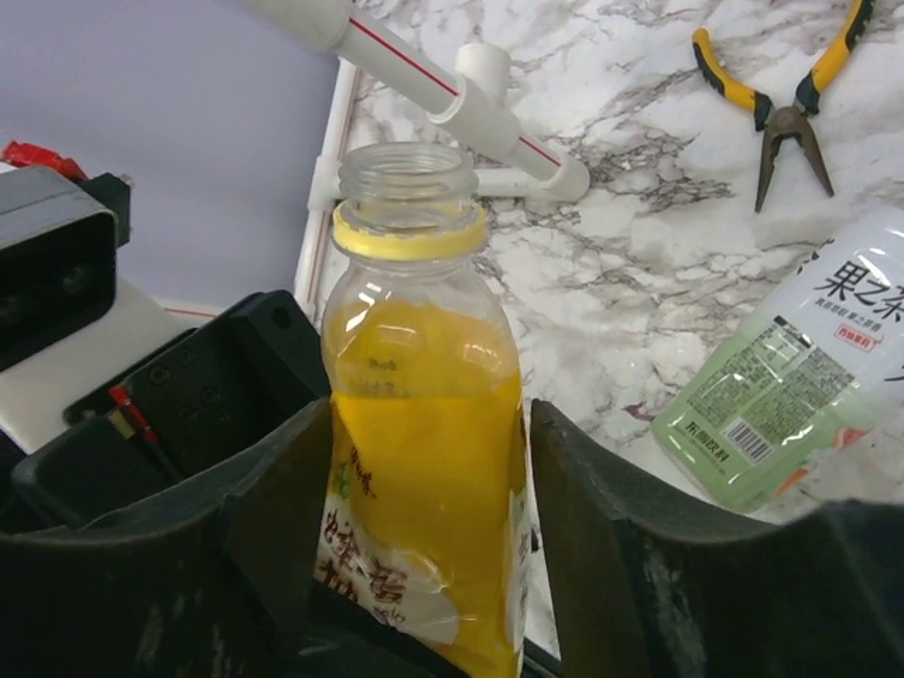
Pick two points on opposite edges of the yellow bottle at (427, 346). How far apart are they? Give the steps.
True span: about 11.8 cm
Edges: (421, 639), (432, 146)
Span in the image = sqrt((432 - 421)^2 + (639 - 146)^2) = 493 px
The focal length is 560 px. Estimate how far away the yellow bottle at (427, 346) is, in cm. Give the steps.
Depth = focal length * true span / span in the image = 560 * 11.8 / 493 = 13.4 cm
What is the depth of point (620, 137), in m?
0.456
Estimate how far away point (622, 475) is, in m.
0.092
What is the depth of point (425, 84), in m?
0.318
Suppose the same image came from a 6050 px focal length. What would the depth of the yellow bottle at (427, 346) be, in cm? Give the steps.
Depth = focal length * true span / span in the image = 6050 * 11.8 / 493 = 144.8 cm
